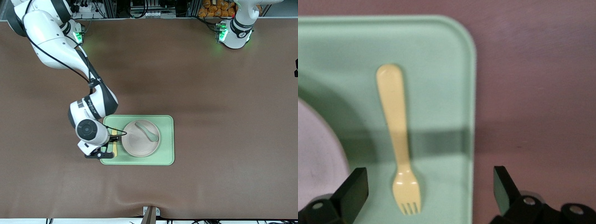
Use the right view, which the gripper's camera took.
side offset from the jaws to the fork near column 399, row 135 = left: 3.2 cm
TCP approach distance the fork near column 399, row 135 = 4.0 cm
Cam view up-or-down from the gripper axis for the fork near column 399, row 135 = up
